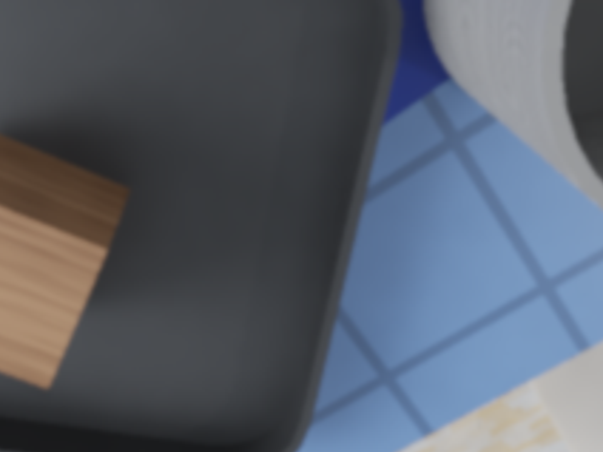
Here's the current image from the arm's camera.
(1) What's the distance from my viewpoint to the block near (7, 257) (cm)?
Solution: I'd say 19.1 centimetres.
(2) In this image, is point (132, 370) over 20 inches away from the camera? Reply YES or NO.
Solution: NO
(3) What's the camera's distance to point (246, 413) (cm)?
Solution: Somewhere near 26.4 centimetres.
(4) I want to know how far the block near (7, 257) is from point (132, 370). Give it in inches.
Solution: They're about 3.1 inches apart.
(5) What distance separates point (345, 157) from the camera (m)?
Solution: It's about 0.233 metres away.
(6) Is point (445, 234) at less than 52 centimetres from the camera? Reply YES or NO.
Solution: YES
